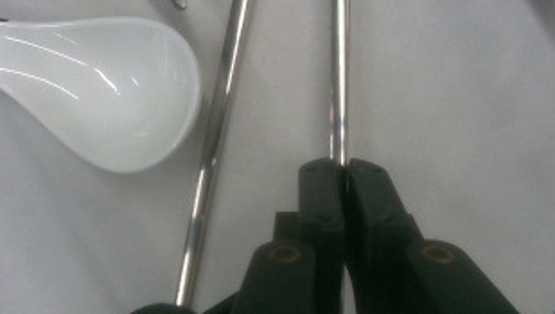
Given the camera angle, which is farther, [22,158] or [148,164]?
[22,158]

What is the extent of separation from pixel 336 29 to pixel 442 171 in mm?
54

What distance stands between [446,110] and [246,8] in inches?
2.70

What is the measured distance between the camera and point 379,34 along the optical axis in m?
0.117

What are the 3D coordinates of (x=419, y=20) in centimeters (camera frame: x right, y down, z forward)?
(4.3, -4.1, 11.6)

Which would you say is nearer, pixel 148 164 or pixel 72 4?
pixel 148 164

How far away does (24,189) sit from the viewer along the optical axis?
12.8cm

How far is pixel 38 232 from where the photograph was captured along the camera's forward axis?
12.8 cm

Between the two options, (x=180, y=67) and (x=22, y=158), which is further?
(x=22, y=158)

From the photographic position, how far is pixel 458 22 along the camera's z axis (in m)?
0.115

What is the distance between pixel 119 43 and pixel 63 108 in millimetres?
24

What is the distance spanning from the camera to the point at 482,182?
0.114m

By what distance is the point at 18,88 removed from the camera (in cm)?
11.6

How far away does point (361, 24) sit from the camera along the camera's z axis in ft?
0.387

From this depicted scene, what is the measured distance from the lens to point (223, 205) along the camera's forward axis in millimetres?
122

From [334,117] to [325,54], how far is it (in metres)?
0.019

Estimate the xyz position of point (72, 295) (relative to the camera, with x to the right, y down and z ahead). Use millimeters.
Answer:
(-64, 44, 126)

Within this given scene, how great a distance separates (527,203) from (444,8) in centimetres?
6.4

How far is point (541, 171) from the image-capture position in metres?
0.112

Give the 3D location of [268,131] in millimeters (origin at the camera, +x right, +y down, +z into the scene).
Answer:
(-2, -8, 120)
